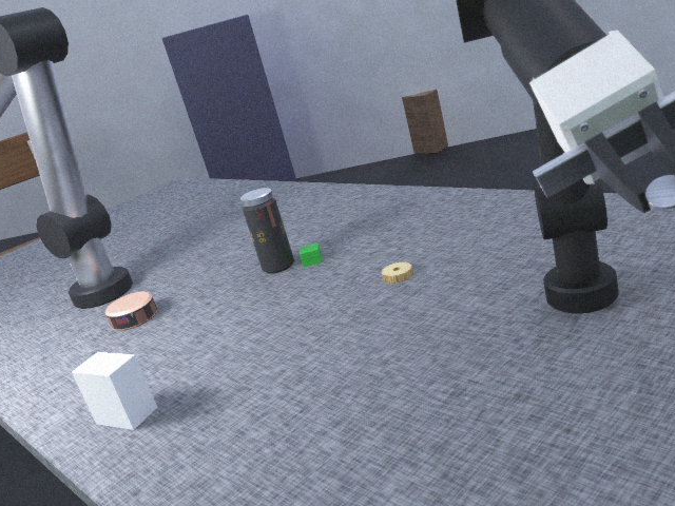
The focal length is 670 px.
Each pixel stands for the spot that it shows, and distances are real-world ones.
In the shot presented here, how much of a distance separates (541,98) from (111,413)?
27.24 inches

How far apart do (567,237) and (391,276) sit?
0.310m

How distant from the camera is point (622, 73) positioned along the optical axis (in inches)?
14.51

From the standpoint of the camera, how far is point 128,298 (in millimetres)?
1196

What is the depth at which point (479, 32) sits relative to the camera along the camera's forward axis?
50.7cm

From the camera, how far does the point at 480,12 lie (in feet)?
1.614

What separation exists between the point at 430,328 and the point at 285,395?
0.214m

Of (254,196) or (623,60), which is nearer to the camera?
(623,60)

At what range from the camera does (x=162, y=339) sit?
1083mm

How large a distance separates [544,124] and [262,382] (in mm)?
475

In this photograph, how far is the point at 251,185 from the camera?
1876 mm

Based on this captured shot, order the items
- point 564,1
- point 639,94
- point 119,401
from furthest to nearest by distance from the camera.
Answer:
point 119,401, point 564,1, point 639,94

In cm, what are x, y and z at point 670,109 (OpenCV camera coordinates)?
(18.2, -7.9, 36.8)

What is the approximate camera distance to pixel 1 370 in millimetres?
1137

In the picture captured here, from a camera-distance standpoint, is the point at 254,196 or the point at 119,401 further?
the point at 254,196

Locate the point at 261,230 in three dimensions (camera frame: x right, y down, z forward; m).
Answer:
(-0.136, -0.040, 1.184)

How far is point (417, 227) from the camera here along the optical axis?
1251 mm
